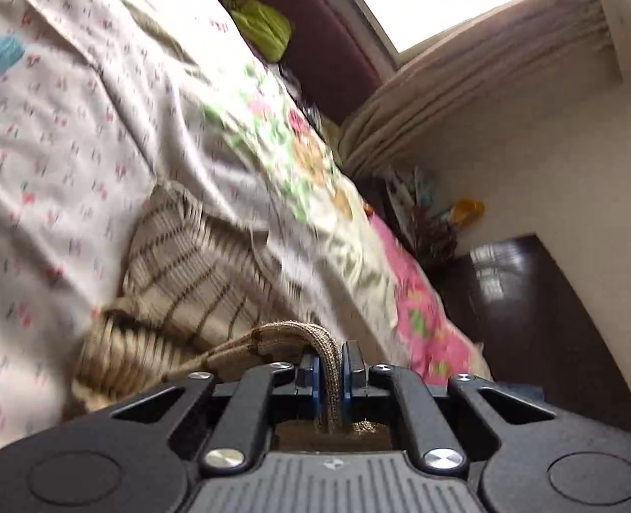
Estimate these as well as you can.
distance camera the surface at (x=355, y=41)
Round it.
193 cm.
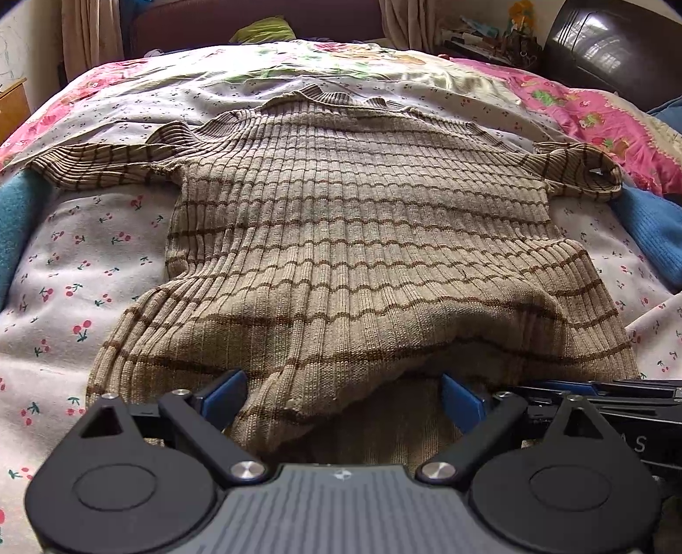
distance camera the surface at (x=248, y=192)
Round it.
27 cm.
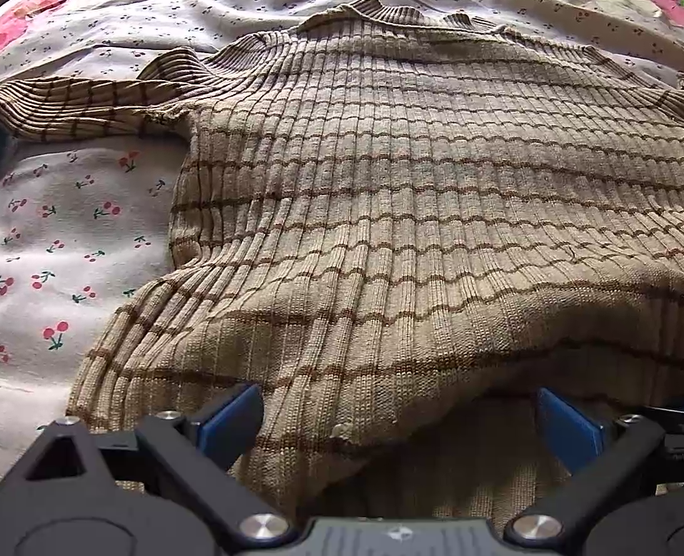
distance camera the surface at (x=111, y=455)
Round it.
9 cm.
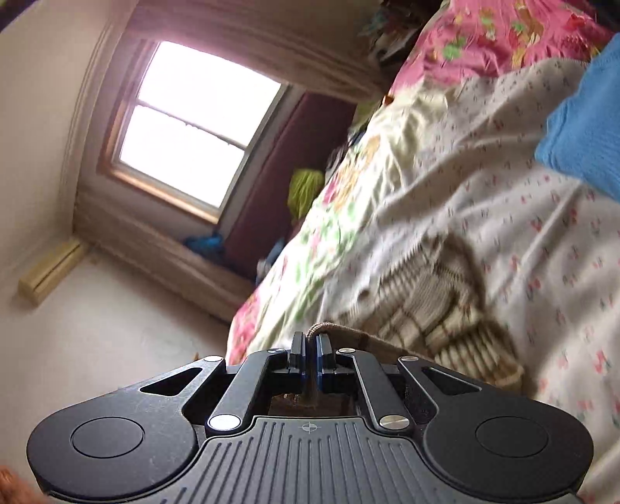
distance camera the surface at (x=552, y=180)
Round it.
22 cm.
